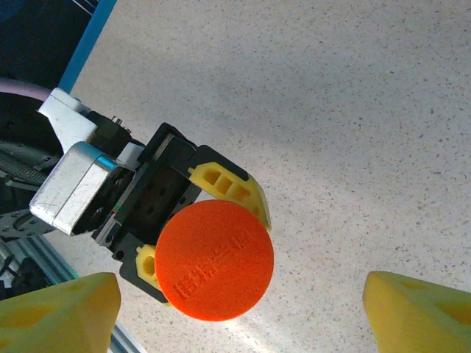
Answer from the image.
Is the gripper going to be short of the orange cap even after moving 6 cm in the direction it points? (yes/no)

No.

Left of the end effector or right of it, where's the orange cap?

I'd say left.

